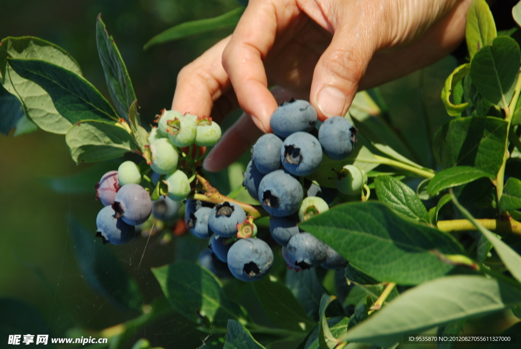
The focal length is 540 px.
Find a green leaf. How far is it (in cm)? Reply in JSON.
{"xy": [388, 237], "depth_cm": 15.9}
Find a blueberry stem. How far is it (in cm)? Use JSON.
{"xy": [222, 198], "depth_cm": 21.7}
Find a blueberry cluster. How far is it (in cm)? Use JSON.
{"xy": [290, 183], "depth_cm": 19.1}
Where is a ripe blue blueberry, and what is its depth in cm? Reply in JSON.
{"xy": [250, 259], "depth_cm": 19.6}
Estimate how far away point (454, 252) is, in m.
0.16
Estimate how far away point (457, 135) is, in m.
0.21
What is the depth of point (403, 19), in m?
0.27
